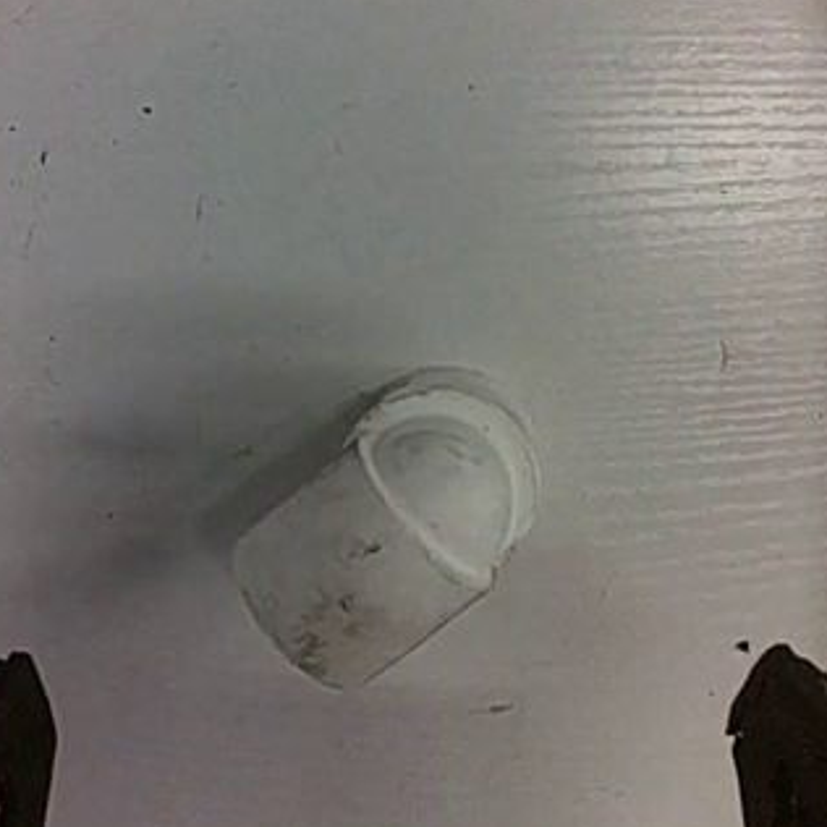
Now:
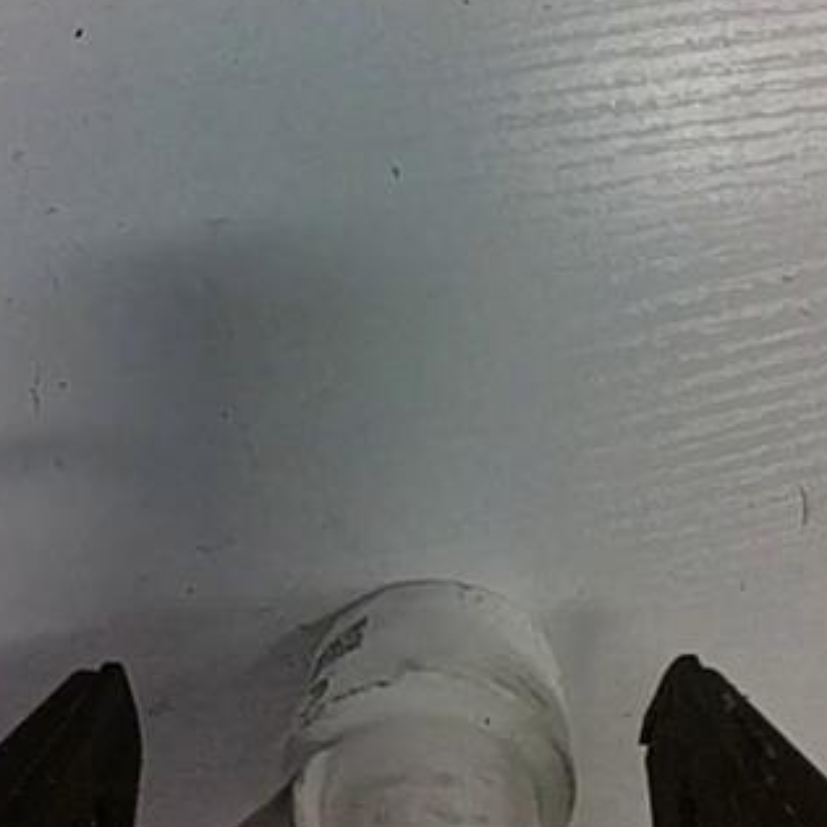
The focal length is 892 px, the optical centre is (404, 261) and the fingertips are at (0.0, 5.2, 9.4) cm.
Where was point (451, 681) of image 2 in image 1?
[466, 397]
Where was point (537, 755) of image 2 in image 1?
[516, 456]
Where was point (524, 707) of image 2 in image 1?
[512, 425]
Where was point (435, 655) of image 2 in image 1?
[456, 387]
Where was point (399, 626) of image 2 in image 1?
[433, 377]
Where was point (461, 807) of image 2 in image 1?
[465, 451]
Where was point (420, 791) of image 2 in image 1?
[440, 439]
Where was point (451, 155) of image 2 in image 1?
[510, 82]
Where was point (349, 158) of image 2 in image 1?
[442, 75]
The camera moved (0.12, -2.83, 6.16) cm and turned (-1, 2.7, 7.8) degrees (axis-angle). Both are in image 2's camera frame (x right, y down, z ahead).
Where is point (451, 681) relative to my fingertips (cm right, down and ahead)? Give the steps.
Match in image 1: (466, 397)
Lens distortion: too large to triangulate
Depth by eye ~ 9.8 cm
Right of the camera ~ 0.6 cm
Down from the camera ~ 5.0 cm
Offset = (right, down, depth) - fingertips = (0.6, 5.0, 9.8) - (0.0, 5.2, 9.4) = (0.6, -0.2, 0.4) cm
If I closed now, would that point be between the fingertips? yes
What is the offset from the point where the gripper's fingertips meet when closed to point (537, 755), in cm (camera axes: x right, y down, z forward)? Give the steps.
Match in image 1: (516, 456)
Lens distortion: too large to triangulate
Depth by eye ~ 9.0 cm
Right of the camera ~ 1.5 cm
Down from the camera ~ 5.6 cm
Offset = (right, down, depth) - fingertips = (1.5, 5.6, 9.0) - (0.0, 5.2, 9.4) = (1.5, 0.4, -0.4) cm
If I closed now, would that point be between the fingertips? yes
